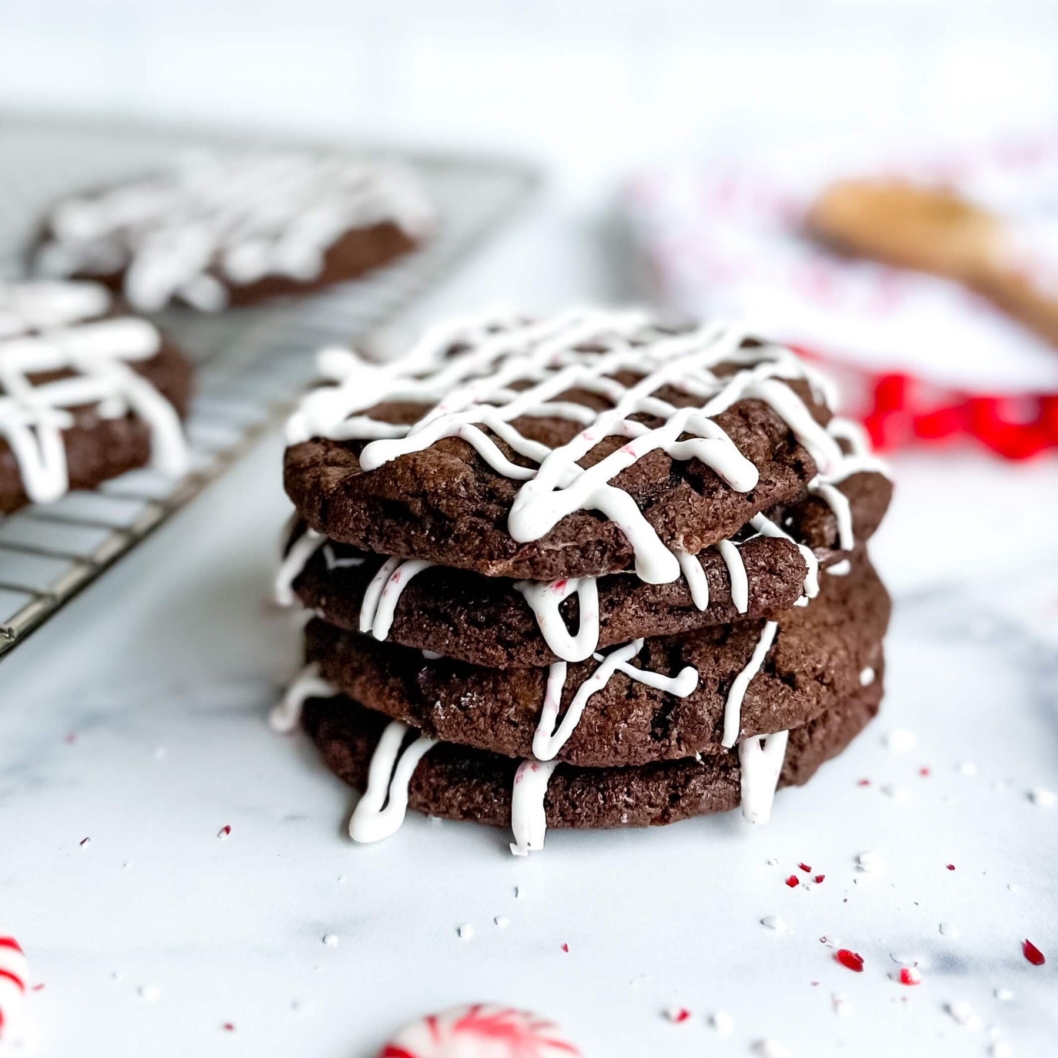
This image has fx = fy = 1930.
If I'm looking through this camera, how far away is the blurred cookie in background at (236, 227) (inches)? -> approximately 17.6 inches
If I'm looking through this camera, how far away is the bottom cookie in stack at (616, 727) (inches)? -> approximately 10.5 inches
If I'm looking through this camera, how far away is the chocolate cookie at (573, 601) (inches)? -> approximately 10.3 inches
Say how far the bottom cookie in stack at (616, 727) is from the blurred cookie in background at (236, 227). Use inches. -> approximately 8.7 inches
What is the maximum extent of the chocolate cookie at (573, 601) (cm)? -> approximately 8.1 centimetres
